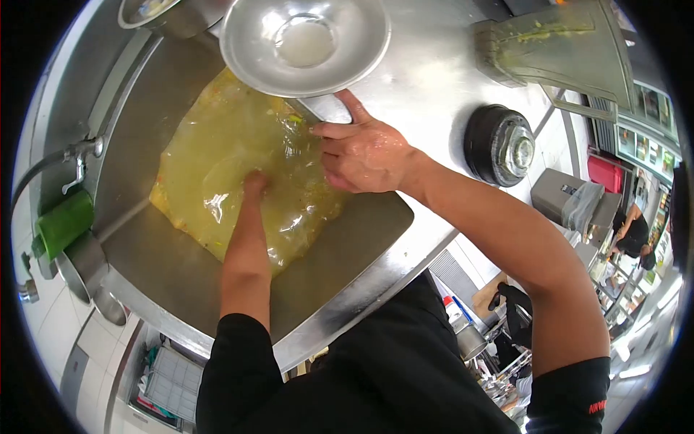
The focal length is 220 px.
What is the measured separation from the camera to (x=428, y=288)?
0.56m

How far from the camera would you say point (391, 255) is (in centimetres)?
37.2

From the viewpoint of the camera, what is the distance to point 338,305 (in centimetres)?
39.9

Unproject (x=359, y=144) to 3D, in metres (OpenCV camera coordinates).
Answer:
(0.011, -0.087, 0.257)

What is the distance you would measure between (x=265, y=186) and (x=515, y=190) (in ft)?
6.06

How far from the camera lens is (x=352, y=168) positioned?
263mm

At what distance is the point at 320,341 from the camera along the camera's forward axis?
441mm

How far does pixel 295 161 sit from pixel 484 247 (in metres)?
0.47

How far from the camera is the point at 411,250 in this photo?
376mm

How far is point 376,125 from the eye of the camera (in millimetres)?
254

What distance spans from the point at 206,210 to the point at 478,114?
0.68 m

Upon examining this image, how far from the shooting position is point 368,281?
38.7 centimetres

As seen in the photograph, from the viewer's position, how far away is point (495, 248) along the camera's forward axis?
191mm

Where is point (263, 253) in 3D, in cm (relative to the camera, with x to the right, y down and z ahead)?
(-15.8, 6.5, 37.7)

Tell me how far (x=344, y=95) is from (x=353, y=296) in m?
0.33

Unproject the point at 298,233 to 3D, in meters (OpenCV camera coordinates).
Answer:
(-0.144, 0.045, 0.605)
